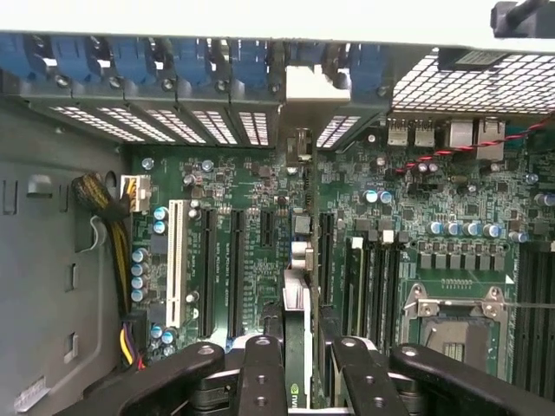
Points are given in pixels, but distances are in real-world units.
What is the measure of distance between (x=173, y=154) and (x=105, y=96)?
10.8 centimetres

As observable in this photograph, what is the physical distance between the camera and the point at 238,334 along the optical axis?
0.238 meters

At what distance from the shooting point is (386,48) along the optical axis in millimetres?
112

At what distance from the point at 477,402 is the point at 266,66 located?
117 mm

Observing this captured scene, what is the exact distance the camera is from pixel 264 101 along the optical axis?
0.432ft

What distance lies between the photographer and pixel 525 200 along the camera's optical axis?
0.240 meters

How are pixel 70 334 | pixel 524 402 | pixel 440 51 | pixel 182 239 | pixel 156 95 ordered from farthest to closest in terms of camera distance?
pixel 182 239, pixel 70 334, pixel 156 95, pixel 440 51, pixel 524 402

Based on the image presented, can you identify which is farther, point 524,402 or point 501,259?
point 501,259

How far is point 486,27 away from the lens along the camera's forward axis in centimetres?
9.0

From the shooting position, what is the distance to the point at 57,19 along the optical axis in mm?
89

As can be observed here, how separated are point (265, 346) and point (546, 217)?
0.791 feet

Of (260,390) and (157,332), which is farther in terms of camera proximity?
(157,332)

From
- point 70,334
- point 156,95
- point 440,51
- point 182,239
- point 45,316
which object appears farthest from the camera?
point 182,239

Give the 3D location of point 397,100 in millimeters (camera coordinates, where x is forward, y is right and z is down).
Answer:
(183, 65, -61)

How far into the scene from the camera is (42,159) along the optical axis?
155mm

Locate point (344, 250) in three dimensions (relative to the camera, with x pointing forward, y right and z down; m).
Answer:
(0.239, 0.048, 0.026)

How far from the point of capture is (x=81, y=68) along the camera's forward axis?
0.118m

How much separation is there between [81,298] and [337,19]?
19.2cm

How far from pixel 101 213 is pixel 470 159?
0.219 m

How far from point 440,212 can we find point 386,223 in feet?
0.137

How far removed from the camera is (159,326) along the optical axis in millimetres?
235

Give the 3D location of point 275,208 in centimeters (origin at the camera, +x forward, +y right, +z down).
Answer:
(23.9, -0.1, -0.3)

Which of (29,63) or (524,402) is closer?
(524,402)
